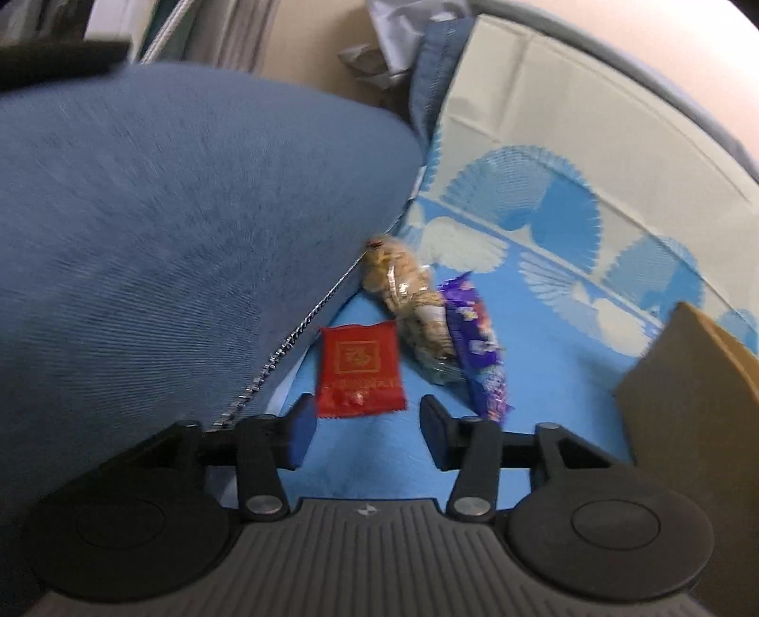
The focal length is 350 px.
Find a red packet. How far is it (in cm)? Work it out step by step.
Location: (361, 368)
Edges: (318, 375), (399, 365)
Size in pixels = √((399 - 318)² + (375 - 365)²) = 82 px
Actual size ≈ 5.3 cm
Depth = focal length × actual size / size in pixels = 350 × 5.3 / 82 = 22.6 cm
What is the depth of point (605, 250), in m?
0.48
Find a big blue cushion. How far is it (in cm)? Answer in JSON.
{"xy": [166, 238], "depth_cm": 7.6}
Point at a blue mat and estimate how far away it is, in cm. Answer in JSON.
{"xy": [546, 380], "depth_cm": 30.1}
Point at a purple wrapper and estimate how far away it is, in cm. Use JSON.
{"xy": [477, 342], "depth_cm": 21.6}
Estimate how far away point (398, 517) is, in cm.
5.9
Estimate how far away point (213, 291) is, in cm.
9.8
